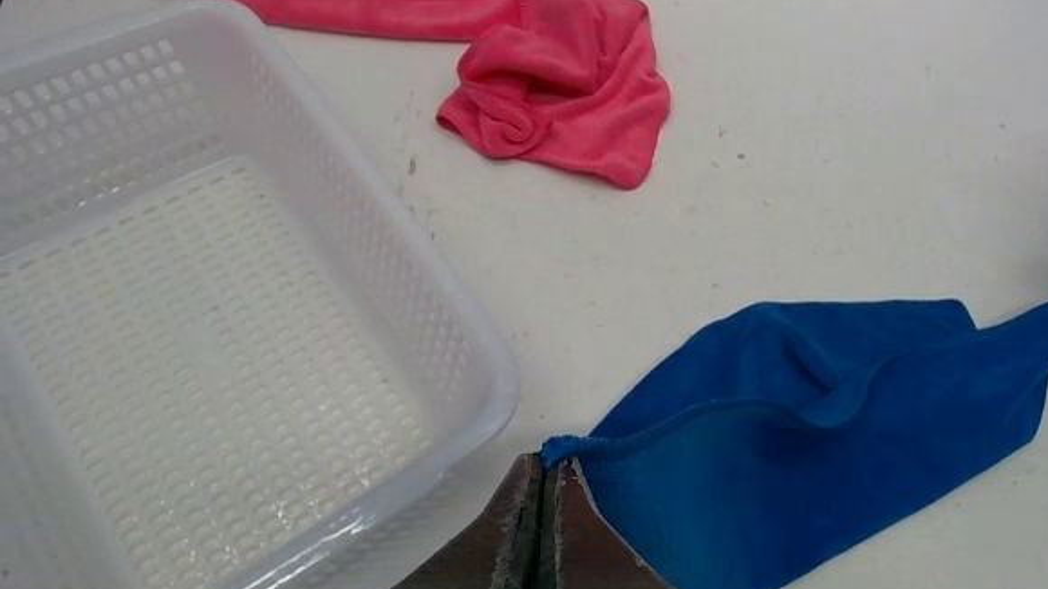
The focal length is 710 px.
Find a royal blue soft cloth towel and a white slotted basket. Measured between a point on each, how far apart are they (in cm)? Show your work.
Royal blue soft cloth towel: at (804, 423), depth ≈ 43.1 cm
White slotted basket: at (246, 358), depth ≈ 43.7 cm
Gap across the image ≈ 34.8 cm
Depth gap = 43.7 - 43.1 = 0.6 cm
Total distance = sqrt(gap across the image^2 + depth gap^2) = sqrt(34.8^2 + 0.6^2) = 34.8 cm
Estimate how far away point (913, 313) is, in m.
0.504
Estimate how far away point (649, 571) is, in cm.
8.6
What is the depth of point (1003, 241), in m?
0.550
